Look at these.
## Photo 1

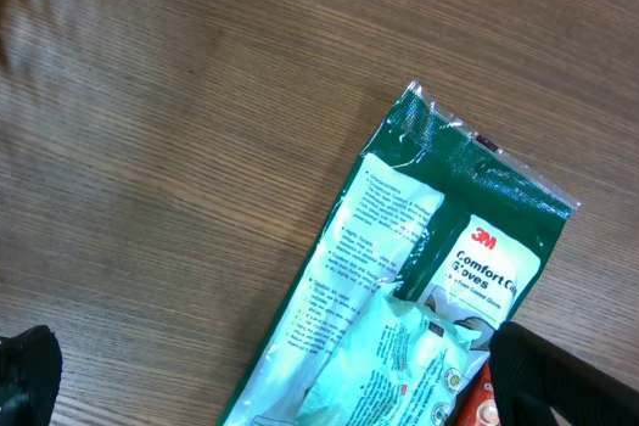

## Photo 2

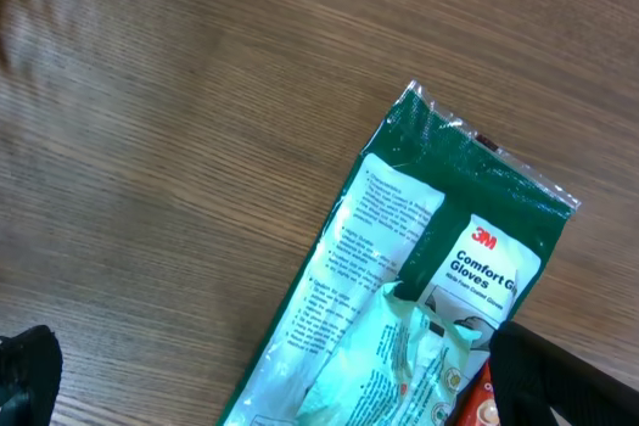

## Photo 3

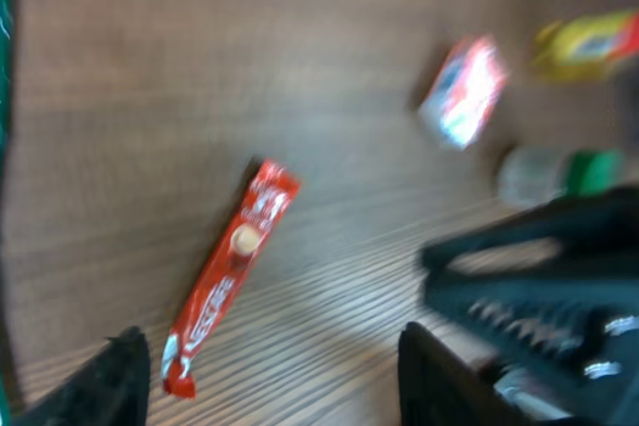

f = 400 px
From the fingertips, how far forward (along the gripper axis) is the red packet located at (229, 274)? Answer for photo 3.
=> 0.127 m
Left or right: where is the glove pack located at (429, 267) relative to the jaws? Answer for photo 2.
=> right
